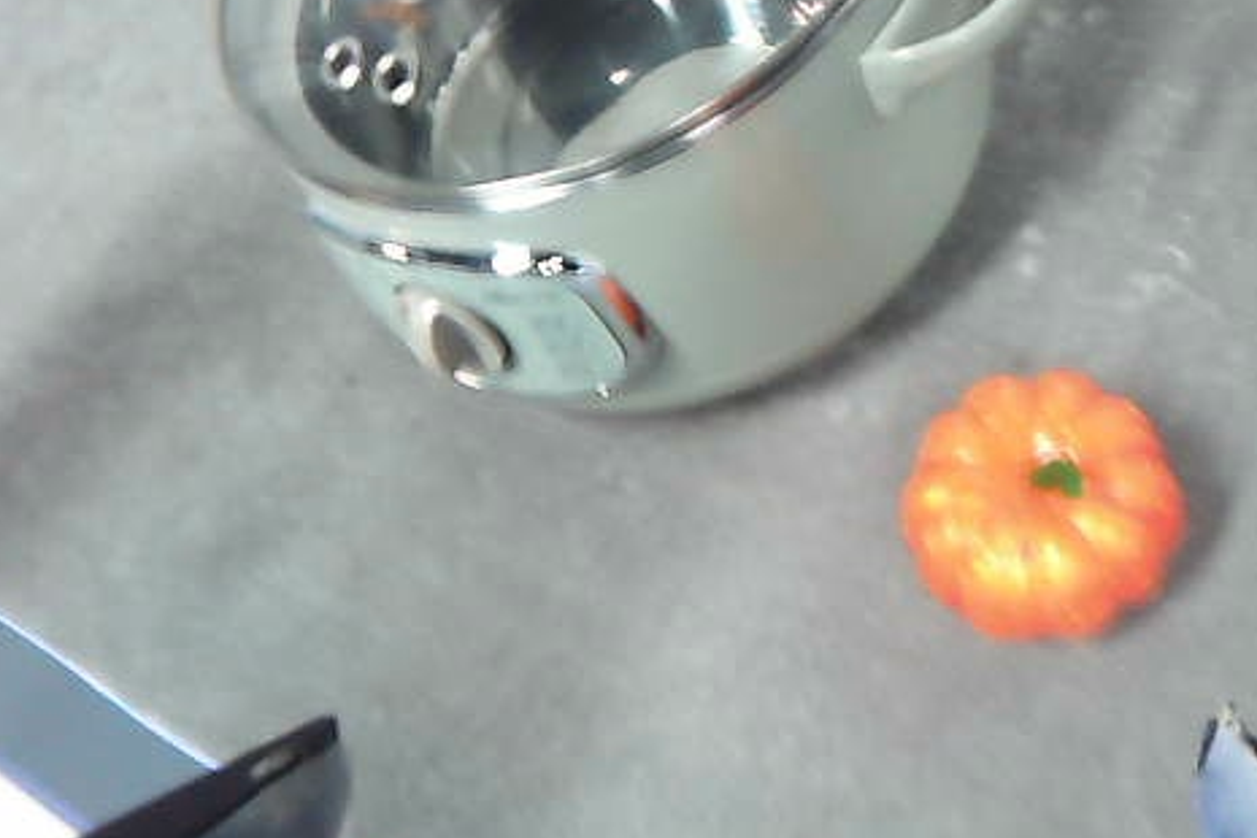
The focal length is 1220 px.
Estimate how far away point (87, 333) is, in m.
0.56
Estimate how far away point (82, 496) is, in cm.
52.2
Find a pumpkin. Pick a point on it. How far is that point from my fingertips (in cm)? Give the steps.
Where the fingertips would meet: at (777, 750), depth: about 13.4 cm
Pumpkin: at (1047, 506), depth: about 35.0 cm
Ahead = object depth - fingertip depth = 35.0 - 13.4 = 21.6 cm
Right of the fingertips: about 7.7 cm
Down from the fingertips: about -2.8 cm
Total distance = sqrt(ahead^2 + right^2 + down^2) = sqrt(21.6^2 + 7.7^2 + (-2.8)^2) = 23.1 cm
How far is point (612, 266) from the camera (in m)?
0.36
